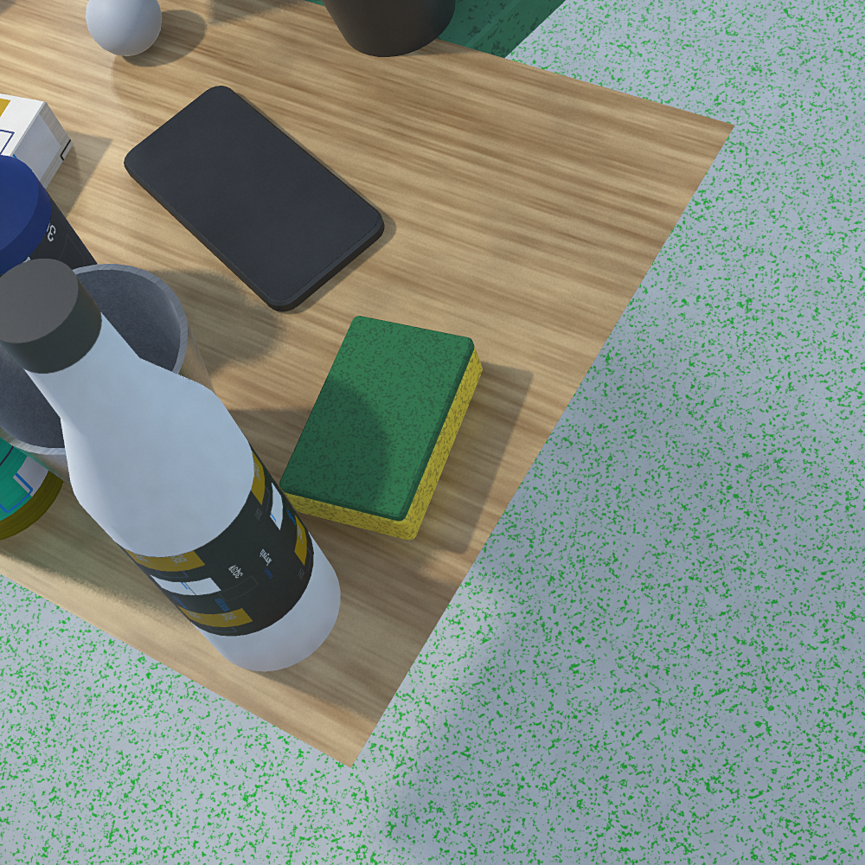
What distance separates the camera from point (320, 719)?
59.6 cm

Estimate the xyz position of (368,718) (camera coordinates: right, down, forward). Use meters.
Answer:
(-0.026, 0.115, 0.592)

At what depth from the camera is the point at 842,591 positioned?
55.41 inches

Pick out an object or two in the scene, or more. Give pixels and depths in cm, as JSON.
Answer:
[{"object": "sponge", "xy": [382, 426], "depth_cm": 62.8}, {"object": "phone", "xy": [254, 197], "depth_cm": 73.2}]

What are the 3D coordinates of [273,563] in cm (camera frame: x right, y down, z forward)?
(-6.0, 4.9, 55.1)

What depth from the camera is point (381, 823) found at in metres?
1.394

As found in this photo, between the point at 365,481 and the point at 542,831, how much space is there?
0.829 m

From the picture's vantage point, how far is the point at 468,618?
4.850 ft

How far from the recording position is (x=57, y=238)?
26.18 inches

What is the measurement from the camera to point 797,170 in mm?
1661

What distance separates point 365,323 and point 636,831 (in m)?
0.825

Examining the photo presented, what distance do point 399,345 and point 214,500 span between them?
0.557 ft

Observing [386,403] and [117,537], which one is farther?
[386,403]

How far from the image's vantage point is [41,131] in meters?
0.764

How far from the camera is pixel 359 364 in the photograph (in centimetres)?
64.7

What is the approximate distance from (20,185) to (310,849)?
0.909 m

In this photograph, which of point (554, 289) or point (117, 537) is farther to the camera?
point (554, 289)

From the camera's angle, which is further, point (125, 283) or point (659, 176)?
point (659, 176)
